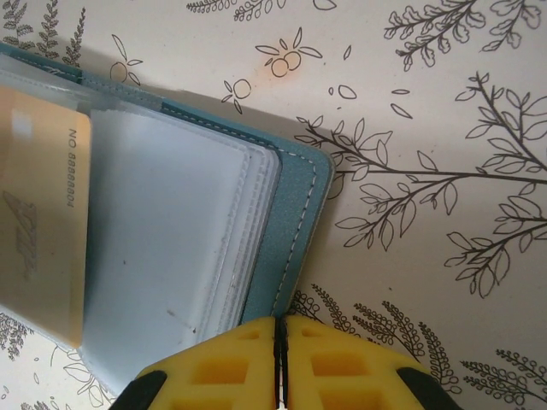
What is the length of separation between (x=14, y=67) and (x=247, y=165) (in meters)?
0.095

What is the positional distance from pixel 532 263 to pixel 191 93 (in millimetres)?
99

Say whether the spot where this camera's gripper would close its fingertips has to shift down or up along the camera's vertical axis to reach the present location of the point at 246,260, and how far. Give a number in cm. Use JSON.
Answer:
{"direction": "up", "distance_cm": 2.1}

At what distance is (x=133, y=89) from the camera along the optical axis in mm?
110

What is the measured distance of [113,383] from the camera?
0.377ft

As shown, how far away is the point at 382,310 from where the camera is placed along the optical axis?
0.083 meters

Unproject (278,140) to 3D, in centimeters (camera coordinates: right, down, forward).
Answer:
(0.1, -1.6, 8.4)

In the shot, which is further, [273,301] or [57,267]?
[57,267]

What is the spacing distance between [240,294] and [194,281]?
14 millimetres

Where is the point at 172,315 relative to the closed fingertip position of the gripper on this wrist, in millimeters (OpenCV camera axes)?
(-31, -3, 3)

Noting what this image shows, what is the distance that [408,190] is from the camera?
0.079m

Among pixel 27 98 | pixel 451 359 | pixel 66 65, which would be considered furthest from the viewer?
pixel 66 65

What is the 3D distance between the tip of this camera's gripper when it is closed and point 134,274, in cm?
4.7

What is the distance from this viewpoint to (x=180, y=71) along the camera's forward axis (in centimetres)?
10.5

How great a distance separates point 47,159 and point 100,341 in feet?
0.207

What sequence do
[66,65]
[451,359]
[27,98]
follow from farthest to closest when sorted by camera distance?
[66,65] → [27,98] → [451,359]

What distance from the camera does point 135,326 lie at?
10.4 cm

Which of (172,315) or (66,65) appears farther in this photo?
(66,65)

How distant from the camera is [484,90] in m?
0.071

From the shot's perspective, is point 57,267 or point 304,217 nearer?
point 304,217

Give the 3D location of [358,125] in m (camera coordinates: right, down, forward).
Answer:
(0.020, -0.020, 0.083)

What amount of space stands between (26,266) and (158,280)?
0.192ft

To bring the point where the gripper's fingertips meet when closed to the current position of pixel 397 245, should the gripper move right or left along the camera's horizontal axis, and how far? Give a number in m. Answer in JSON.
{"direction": "right", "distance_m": 0.028}

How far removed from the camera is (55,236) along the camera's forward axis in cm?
10.8

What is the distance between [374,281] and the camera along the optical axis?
0.084 meters

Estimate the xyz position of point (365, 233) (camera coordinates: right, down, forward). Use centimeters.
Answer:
(2.2, 0.7, 8.4)
